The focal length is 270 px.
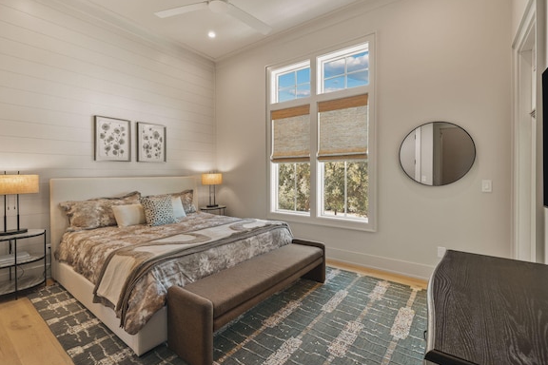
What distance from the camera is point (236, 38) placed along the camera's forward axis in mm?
4386

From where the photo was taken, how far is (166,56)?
4.48 m

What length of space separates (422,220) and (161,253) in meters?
2.85

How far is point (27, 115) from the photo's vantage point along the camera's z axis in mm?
3111

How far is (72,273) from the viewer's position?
2770mm

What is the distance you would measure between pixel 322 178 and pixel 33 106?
149 inches

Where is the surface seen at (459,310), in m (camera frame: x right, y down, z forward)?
(0.71, 0.49, 1.06)

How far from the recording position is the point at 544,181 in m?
1.53

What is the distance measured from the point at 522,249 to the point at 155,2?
16.0 ft

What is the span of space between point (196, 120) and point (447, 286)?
15.1 ft

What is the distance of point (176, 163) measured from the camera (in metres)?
4.70

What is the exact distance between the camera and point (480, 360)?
77cm

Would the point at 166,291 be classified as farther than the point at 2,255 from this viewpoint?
No

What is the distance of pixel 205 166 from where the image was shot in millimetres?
5168

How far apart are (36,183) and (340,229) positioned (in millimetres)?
3653

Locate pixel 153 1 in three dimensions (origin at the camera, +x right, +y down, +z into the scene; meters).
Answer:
(-1.55, -2.33, 3.42)

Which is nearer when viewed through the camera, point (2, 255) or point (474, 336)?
point (474, 336)

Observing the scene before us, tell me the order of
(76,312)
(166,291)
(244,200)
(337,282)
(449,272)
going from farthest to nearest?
1. (244,200)
2. (337,282)
3. (76,312)
4. (166,291)
5. (449,272)

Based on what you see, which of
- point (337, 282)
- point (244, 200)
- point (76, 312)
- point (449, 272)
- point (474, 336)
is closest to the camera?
point (474, 336)

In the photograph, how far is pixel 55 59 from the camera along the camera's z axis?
3.31 meters

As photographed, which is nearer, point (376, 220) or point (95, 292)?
point (95, 292)

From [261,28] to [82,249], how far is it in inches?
122

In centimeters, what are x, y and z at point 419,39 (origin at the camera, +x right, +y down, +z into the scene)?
(170, -168, 317)
